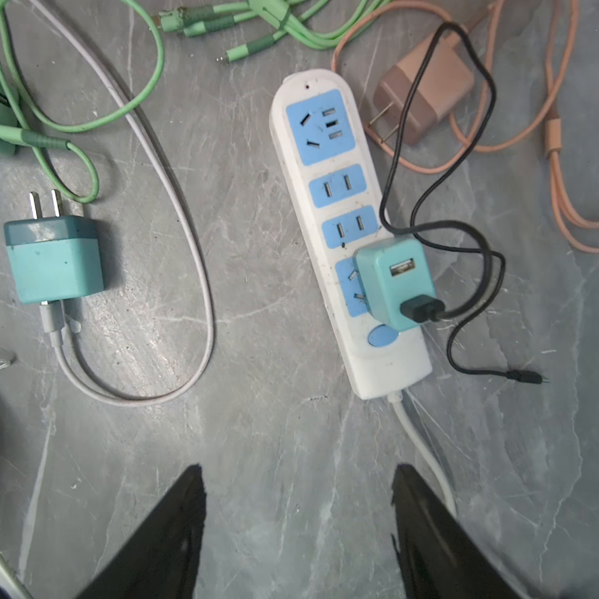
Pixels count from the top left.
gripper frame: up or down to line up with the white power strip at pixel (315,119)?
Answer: Move the gripper up.
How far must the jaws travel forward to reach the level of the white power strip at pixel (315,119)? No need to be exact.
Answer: Looks like 16 cm.
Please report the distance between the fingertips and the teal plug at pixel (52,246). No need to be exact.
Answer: roughly 19 cm
